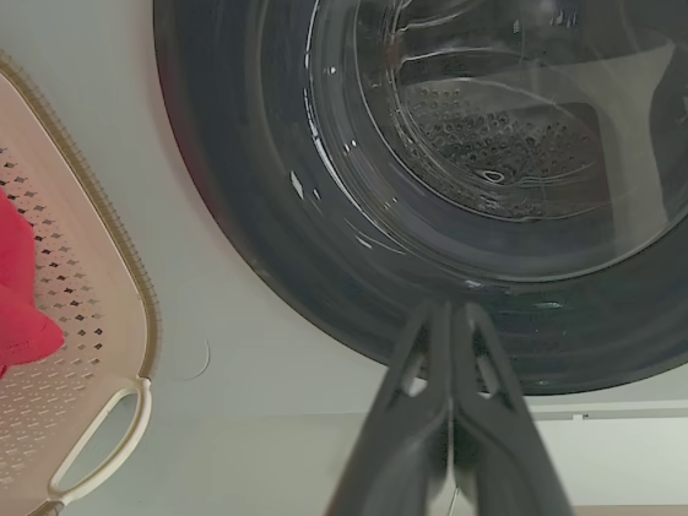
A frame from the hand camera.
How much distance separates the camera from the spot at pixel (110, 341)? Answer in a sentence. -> As far as I can tell, the spot at pixel (110, 341) is 18.1 inches from the camera.
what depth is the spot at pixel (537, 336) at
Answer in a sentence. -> The spot at pixel (537, 336) lies at roughly 15.2 inches from the camera.
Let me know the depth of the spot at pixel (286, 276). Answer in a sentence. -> The camera is separated from the spot at pixel (286, 276) by 16.2 inches.
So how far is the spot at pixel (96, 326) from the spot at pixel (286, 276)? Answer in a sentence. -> The straight-line distance between the spot at pixel (96, 326) and the spot at pixel (286, 276) is 5.7 inches.
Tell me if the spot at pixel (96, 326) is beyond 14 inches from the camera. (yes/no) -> Yes.
